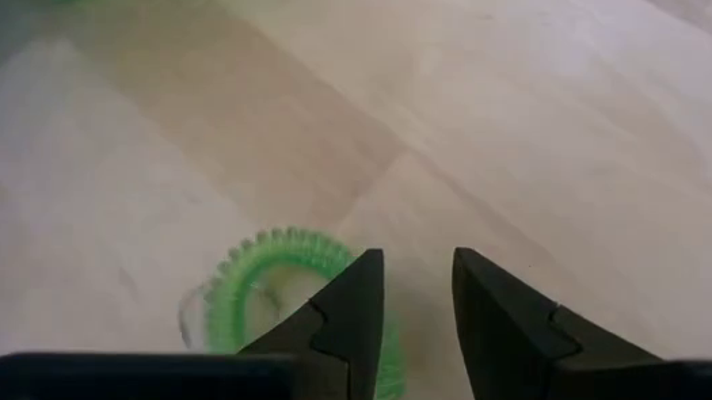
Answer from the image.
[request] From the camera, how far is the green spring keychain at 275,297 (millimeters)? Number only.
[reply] 122
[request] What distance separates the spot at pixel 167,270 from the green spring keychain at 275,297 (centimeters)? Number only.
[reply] 3.3
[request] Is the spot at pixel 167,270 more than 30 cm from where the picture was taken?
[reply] No.
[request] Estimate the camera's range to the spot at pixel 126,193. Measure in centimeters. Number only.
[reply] 13.8
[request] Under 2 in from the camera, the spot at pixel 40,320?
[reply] No.
